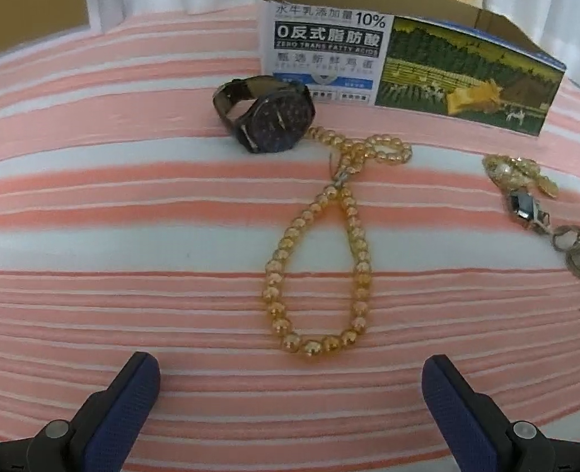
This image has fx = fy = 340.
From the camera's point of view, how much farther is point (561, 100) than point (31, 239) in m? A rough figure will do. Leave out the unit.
0.27
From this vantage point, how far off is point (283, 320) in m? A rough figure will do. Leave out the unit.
0.12
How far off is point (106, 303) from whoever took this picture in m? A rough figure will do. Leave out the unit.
0.13
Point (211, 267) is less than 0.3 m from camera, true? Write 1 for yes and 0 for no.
1
